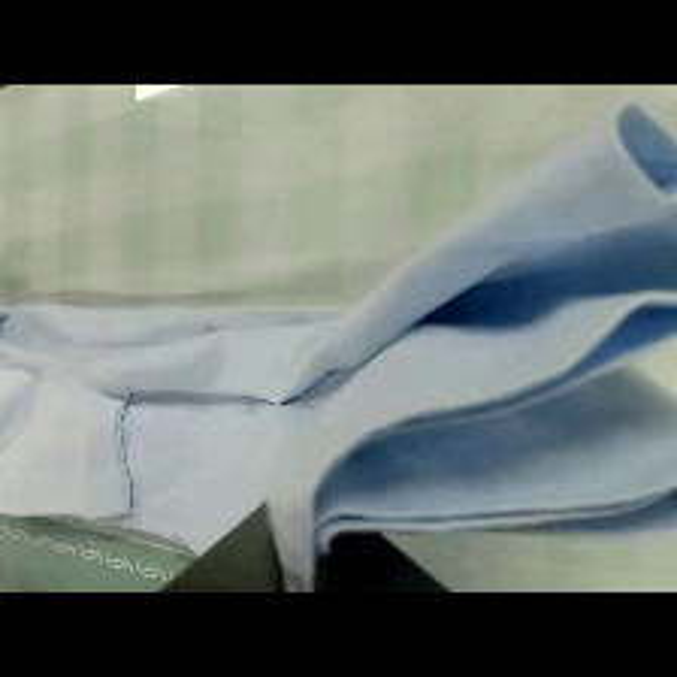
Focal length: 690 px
depth from camera for pixel (116,225)
Options: 0.512 m | 0.309 m
0.512 m
In terms of distance to the camera, which is greater: pixel (119,294) or pixel (294,164)?
Options: pixel (294,164) | pixel (119,294)
pixel (119,294)
Quick sanity check: pixel (161,119) more than 0.2 m out from the camera?
Options: No | Yes
Yes
